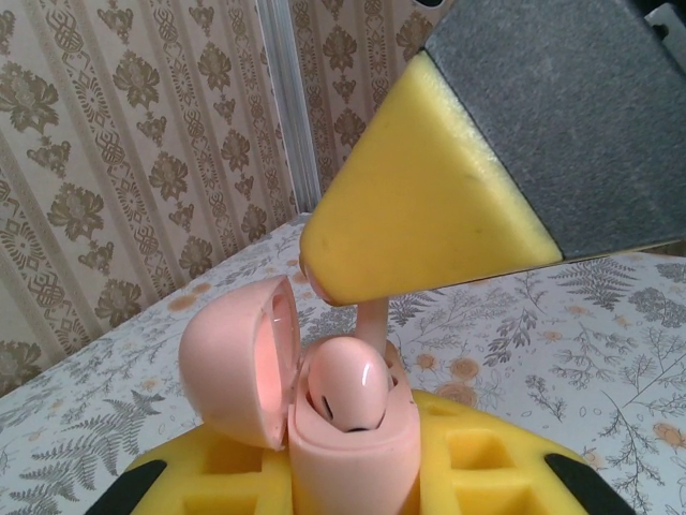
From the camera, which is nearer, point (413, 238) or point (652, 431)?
point (413, 238)

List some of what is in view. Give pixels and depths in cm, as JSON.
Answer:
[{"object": "pink charging case", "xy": [348, 456], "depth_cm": 5.5}, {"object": "lid", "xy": [236, 359], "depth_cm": 5.6}]

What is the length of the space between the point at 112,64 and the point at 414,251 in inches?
24.29

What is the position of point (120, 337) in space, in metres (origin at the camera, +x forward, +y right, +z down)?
(0.543, -0.296, 0.104)

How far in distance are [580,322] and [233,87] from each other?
62.4 cm

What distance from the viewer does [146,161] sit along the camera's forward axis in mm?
589

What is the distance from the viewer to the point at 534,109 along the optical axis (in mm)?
56

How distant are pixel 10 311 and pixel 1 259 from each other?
0.061 meters

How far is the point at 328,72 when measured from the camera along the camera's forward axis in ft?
2.449

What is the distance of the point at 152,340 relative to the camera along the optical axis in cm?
52.5

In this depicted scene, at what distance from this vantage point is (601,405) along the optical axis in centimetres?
35.1

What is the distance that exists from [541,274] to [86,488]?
21.23 inches

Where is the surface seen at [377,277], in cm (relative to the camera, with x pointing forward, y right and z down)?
(6.8, 0.5, 0.3)

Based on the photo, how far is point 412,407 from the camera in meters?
0.064

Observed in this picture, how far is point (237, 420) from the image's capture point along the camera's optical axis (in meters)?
0.058

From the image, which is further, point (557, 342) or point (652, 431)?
point (557, 342)

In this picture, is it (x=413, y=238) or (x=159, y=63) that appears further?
(x=159, y=63)

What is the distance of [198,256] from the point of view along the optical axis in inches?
27.06
